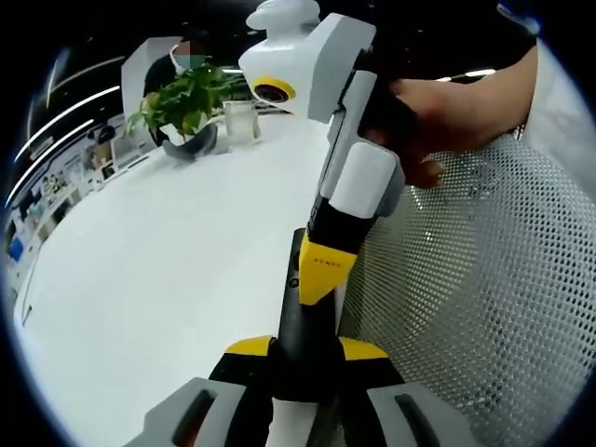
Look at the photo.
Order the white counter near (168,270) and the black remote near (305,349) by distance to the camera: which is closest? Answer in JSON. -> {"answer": "black remote"}
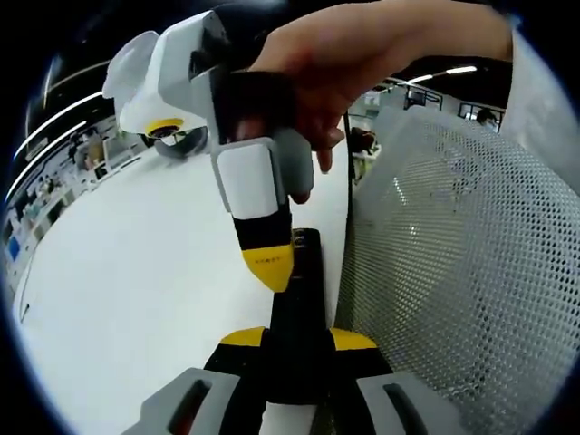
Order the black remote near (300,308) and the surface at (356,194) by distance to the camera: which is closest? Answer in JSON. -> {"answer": "black remote near (300,308)"}
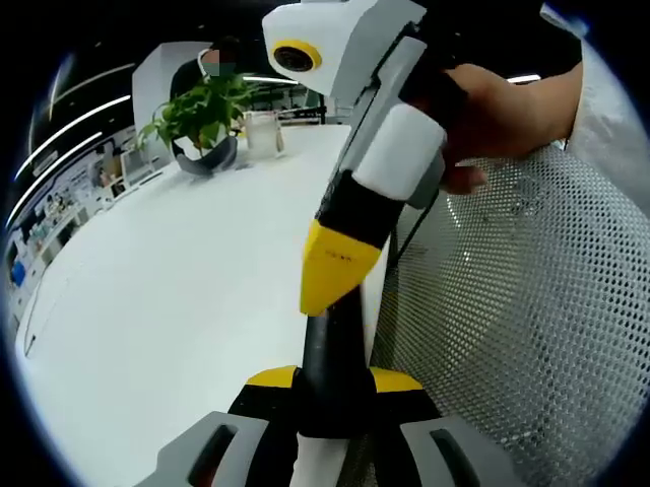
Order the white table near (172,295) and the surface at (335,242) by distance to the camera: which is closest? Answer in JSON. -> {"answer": "surface at (335,242)"}
